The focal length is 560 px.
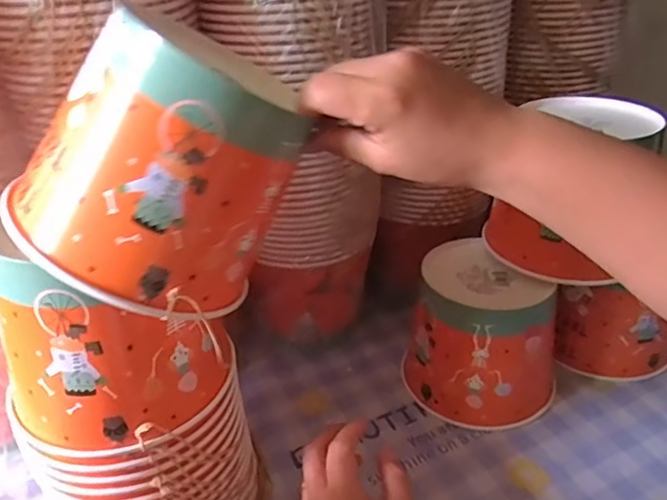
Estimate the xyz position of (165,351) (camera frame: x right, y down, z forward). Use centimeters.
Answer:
(-10.7, 6.5, 35.7)

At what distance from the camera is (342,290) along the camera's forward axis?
2.021ft

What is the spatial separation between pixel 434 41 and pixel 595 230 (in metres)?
0.312

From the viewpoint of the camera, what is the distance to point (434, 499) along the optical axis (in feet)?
1.605

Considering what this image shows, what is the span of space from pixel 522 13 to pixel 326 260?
0.347 metres

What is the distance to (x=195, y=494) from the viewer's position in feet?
1.339

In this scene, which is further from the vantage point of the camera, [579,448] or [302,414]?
[302,414]

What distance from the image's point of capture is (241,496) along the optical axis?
468 millimetres

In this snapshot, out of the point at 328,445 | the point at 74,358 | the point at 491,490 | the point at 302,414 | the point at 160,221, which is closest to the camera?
the point at 160,221

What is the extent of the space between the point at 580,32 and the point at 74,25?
0.518 metres

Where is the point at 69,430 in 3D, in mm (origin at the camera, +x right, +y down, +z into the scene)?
(-169, 115, 357)

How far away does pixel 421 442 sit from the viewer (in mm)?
549

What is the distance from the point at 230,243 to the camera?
0.329 meters

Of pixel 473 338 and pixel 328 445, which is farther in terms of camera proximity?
pixel 473 338

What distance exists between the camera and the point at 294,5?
0.455m

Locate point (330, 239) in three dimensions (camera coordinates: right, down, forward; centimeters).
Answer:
(-0.3, -1.0, 57.0)

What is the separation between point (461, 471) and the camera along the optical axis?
0.515 meters

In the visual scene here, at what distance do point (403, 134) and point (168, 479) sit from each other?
281 millimetres

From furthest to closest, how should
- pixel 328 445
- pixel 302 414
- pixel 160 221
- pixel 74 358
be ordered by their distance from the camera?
1. pixel 302 414
2. pixel 328 445
3. pixel 74 358
4. pixel 160 221

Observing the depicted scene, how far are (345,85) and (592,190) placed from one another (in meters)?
0.137

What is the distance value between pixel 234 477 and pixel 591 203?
342mm

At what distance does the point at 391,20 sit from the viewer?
554 millimetres
